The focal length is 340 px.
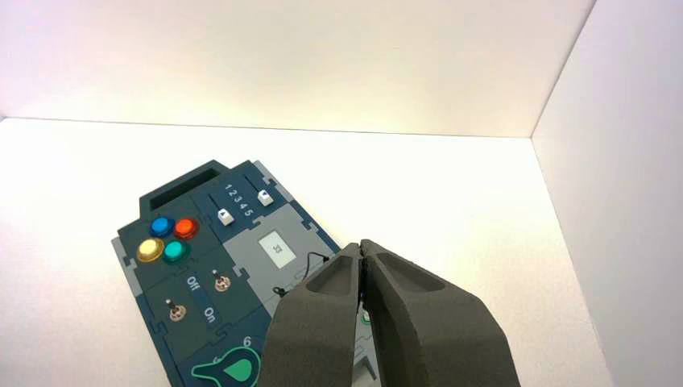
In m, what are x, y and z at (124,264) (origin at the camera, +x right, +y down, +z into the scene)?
(-0.260, 0.089, 0.411)

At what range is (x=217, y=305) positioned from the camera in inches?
14.65

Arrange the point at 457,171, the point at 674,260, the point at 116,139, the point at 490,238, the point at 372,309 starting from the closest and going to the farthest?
the point at 372,309 < the point at 674,260 < the point at 490,238 < the point at 457,171 < the point at 116,139

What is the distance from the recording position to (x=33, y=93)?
0.701 metres

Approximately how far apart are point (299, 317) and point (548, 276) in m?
0.495

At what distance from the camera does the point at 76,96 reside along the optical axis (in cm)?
69.4

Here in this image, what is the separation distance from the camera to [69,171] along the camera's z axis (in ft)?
2.127

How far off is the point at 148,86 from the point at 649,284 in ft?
2.648

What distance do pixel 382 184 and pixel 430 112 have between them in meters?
0.167

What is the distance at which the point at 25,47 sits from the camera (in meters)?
0.621

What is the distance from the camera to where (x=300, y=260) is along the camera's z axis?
403mm

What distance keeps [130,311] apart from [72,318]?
77 mm

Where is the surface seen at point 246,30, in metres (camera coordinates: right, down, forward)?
(-0.152, -0.262, 0.553)

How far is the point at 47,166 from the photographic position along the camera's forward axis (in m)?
0.661

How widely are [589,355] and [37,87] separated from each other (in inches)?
40.59

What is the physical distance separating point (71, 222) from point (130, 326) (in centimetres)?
24.6

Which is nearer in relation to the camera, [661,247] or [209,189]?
[661,247]

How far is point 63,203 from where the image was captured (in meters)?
0.595

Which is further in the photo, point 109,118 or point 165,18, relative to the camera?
point 109,118

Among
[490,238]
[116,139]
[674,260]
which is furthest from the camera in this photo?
[116,139]

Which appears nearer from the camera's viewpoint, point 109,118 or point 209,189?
point 209,189

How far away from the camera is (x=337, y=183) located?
1.948ft

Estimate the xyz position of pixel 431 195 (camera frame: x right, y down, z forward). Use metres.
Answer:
(0.151, 0.007, 0.566)
